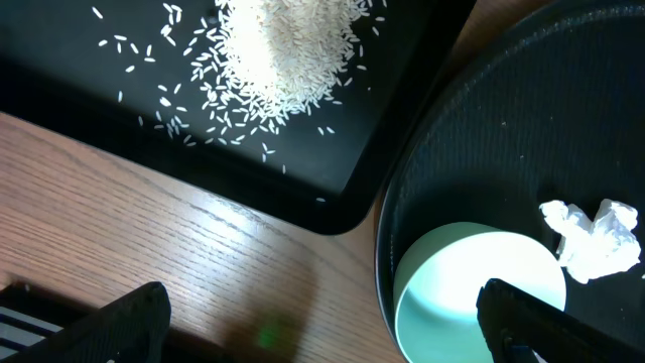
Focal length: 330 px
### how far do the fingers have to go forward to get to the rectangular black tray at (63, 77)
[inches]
5.7 inches

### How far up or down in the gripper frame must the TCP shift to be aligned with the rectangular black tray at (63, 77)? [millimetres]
41 millimetres up

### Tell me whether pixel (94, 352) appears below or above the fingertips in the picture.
below

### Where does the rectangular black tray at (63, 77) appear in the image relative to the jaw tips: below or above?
above

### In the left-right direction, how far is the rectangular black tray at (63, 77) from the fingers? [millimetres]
167 millimetres to the left

